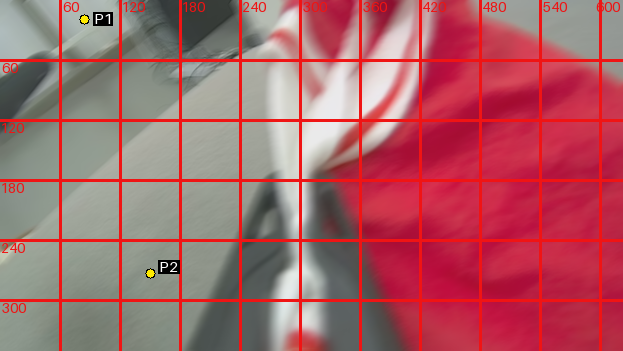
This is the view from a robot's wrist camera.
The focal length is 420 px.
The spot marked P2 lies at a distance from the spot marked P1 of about 2447 millimeters.
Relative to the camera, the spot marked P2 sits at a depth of 266 millimeters.
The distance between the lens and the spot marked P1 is 2220 millimeters.
